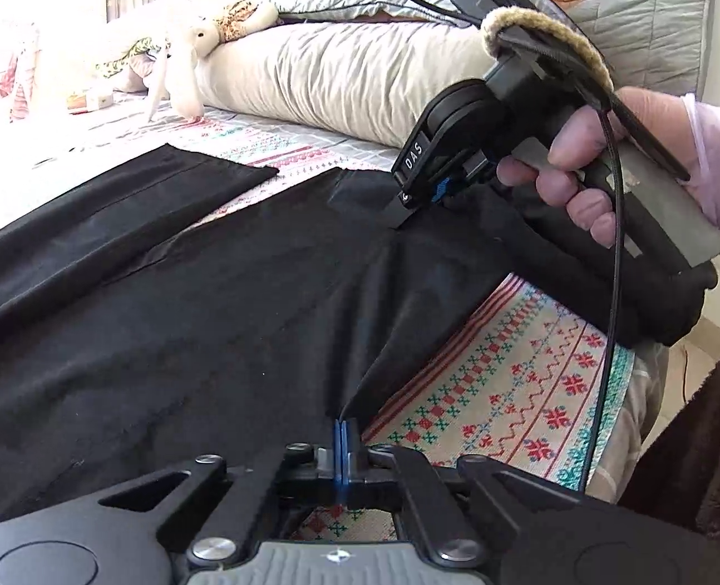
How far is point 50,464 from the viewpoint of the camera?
0.477 ft

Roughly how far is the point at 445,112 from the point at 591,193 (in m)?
0.09

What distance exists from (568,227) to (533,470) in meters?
0.20

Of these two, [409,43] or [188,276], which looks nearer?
[188,276]

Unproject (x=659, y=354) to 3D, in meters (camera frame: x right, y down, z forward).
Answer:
(0.230, 0.040, 0.255)

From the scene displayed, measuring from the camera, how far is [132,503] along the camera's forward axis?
0.227ft

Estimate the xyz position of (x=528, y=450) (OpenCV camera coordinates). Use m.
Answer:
(0.085, 0.077, 0.185)

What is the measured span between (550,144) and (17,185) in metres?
0.70

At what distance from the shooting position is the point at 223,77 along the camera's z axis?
2.288 feet

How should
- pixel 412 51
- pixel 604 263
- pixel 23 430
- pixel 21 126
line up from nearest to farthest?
pixel 23 430
pixel 604 263
pixel 412 51
pixel 21 126

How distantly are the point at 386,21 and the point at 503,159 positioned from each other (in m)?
0.51

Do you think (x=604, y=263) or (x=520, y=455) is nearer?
(x=520, y=455)

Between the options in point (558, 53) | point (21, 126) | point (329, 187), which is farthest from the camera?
point (21, 126)

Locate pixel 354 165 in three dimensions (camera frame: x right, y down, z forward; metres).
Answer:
(-0.006, -0.160, 0.510)

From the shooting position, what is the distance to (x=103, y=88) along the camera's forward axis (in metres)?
0.96

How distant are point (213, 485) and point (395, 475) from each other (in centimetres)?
4.2

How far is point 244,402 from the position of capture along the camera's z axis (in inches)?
7.67

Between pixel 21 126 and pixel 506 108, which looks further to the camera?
pixel 21 126

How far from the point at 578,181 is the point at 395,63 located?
1.310 feet

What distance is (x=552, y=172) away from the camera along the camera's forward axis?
0.21m

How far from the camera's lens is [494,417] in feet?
0.67

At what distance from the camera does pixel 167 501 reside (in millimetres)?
66

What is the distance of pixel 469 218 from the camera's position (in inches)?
13.51
